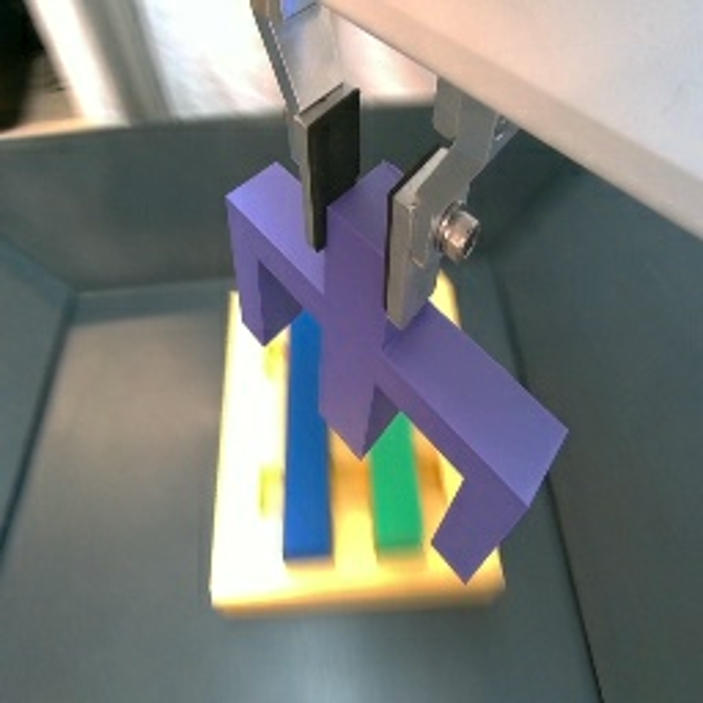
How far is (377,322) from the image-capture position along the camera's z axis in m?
0.15

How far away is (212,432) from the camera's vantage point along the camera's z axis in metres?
0.45

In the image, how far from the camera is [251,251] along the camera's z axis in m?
0.20

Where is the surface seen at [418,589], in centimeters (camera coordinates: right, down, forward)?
(6.0, 14.3, 34.2)

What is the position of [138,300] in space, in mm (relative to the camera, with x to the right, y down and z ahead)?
(-255, -47, 531)

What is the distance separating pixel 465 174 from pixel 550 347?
0.38 meters

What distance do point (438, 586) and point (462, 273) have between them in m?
0.29

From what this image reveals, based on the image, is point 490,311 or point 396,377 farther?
point 490,311

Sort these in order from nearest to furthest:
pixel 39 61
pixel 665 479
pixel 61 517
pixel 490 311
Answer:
pixel 665 479 → pixel 61 517 → pixel 490 311 → pixel 39 61

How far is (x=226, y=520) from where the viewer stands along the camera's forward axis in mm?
359

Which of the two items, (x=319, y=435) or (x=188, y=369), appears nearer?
(x=319, y=435)

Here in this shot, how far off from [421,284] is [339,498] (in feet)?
0.84

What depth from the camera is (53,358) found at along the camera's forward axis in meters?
0.49

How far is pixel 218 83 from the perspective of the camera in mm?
552

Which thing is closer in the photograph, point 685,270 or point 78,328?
point 685,270

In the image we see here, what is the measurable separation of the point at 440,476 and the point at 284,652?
6.89 inches

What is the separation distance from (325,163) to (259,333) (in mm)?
113

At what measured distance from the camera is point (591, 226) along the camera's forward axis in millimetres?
439

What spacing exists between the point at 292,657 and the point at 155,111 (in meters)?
0.49

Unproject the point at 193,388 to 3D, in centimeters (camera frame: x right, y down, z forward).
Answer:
(-16.7, 3.1, 47.6)

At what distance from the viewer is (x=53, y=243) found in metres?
0.50

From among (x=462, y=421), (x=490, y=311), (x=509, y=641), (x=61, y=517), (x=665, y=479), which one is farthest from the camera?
(x=490, y=311)

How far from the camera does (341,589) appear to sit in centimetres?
33.5
